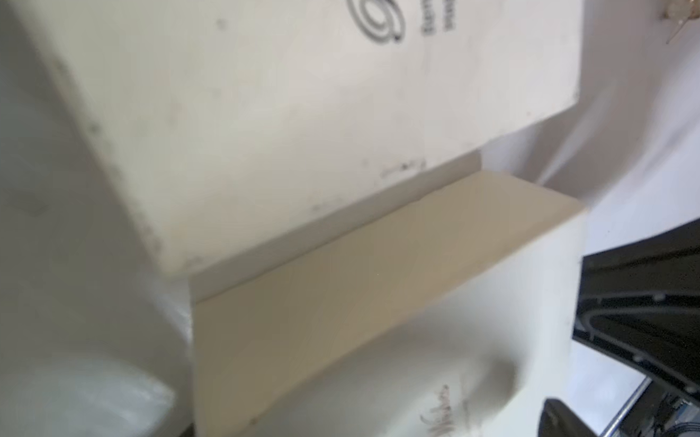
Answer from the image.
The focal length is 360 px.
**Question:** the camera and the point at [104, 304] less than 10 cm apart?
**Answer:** yep

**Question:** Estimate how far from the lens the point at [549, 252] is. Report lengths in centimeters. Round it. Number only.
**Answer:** 8

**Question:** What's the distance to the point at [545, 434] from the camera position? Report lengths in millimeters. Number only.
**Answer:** 85

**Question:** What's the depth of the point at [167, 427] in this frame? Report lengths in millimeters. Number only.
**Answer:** 93

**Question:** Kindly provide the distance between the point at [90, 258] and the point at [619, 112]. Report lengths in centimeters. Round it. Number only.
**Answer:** 18

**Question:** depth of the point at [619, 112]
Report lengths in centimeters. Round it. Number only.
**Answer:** 13

